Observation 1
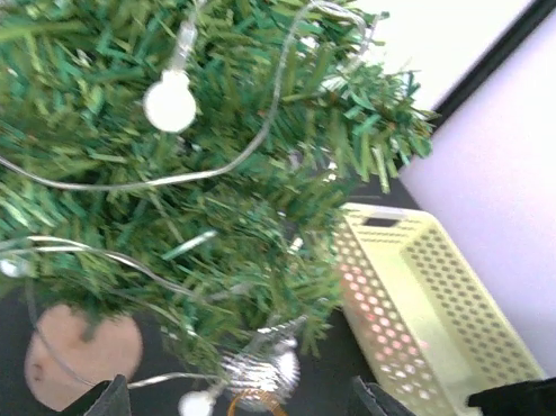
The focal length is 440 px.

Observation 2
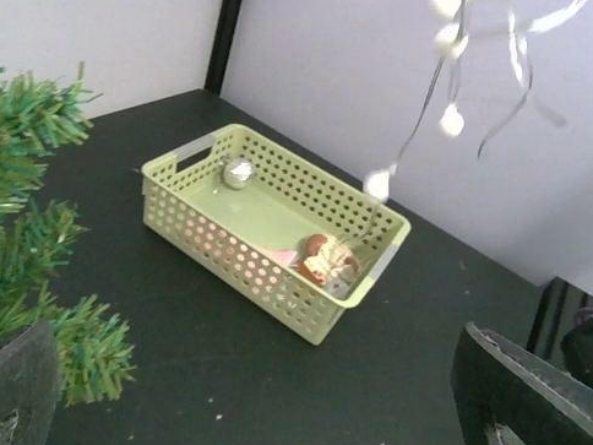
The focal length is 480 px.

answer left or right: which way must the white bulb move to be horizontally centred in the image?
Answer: Left
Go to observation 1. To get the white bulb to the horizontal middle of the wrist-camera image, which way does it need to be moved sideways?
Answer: Right
